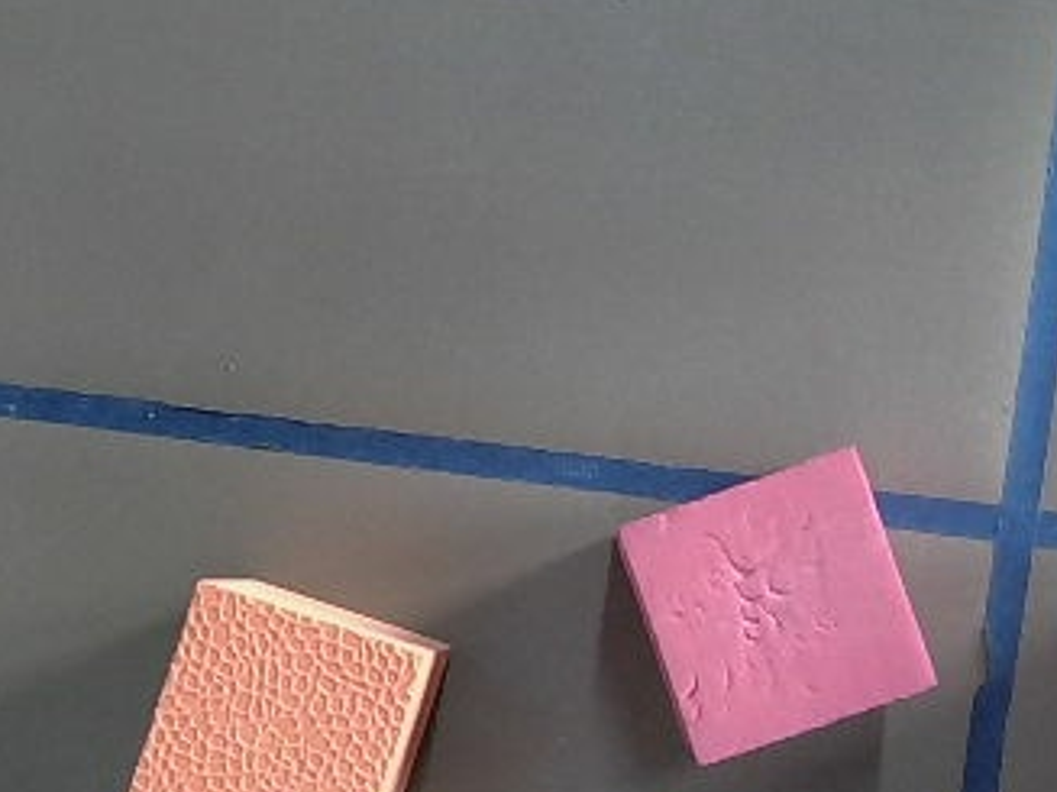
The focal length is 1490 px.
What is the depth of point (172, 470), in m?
0.431
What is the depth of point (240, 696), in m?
0.367
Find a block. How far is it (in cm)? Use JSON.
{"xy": [767, 583], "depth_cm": 35.7}
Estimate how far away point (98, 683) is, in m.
0.433
